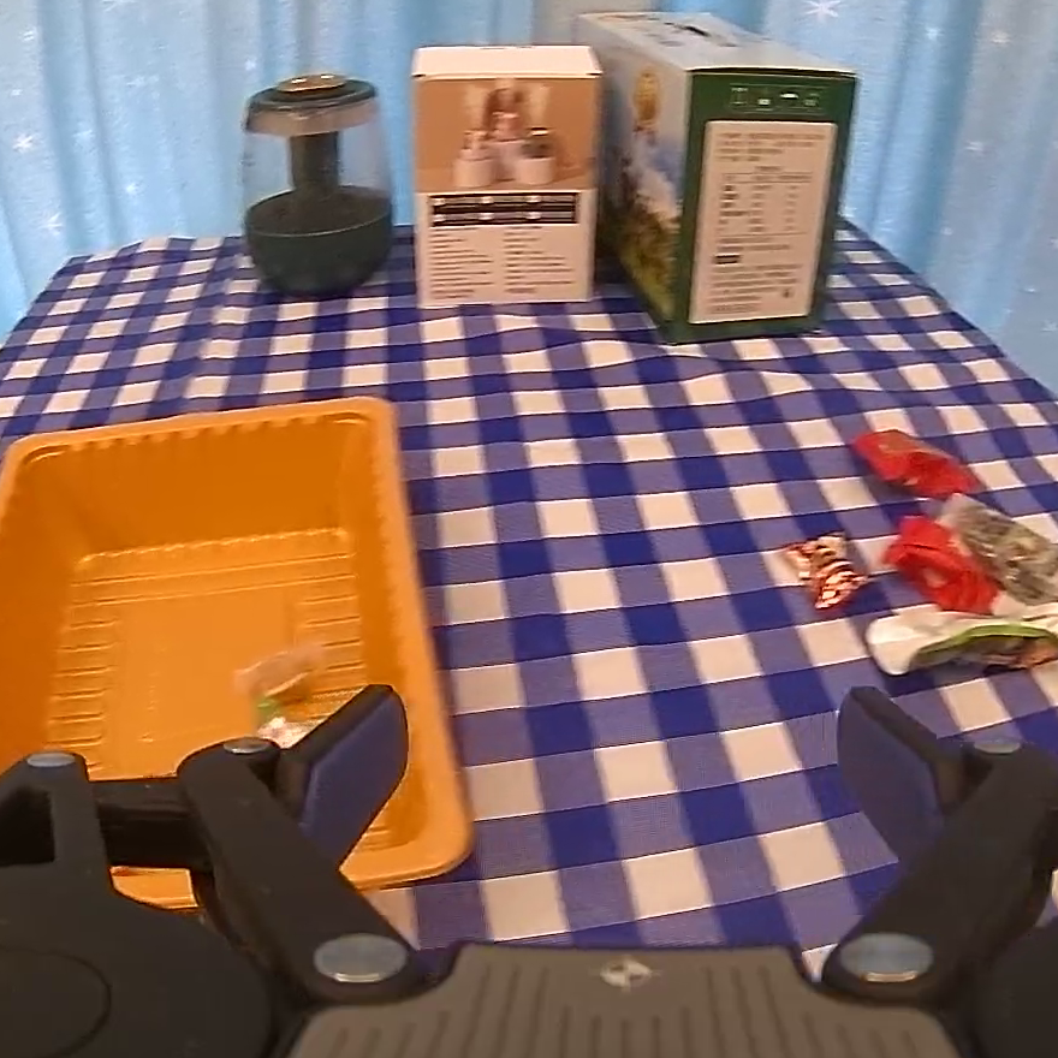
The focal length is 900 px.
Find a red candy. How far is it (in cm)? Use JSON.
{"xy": [898, 457], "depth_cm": 51.1}
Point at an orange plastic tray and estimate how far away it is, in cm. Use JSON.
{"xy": [137, 560], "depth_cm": 43.3}
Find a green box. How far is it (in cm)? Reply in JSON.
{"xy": [724, 131], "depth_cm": 55.6}
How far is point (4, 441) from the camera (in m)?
0.50
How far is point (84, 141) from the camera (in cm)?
89.3
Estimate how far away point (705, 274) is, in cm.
62.0
